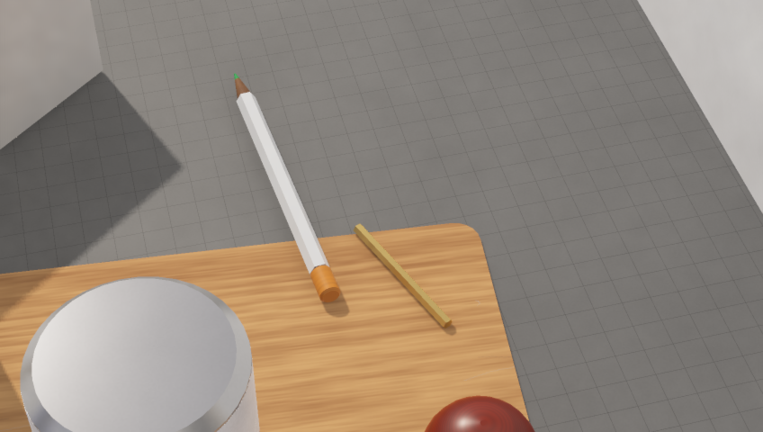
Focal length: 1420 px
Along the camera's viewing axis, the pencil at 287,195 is 60.2 centimetres out.
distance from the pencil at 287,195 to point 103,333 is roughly 20.0 centimetres
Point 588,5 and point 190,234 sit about 23.7 centimetres from each other.
